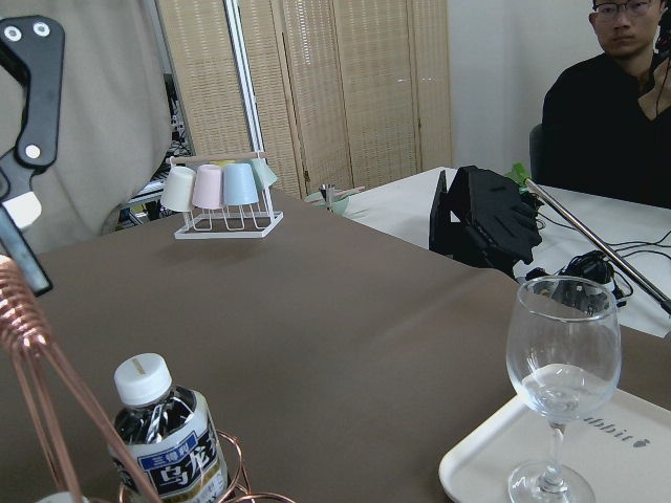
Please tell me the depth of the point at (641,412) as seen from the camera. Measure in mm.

481 mm.

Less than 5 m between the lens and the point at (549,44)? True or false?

True.

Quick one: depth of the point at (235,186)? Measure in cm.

102.9 cm.

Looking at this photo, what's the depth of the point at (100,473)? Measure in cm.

50.4 cm.

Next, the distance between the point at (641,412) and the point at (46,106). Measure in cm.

55.3 cm.

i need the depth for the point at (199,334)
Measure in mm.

730 mm.

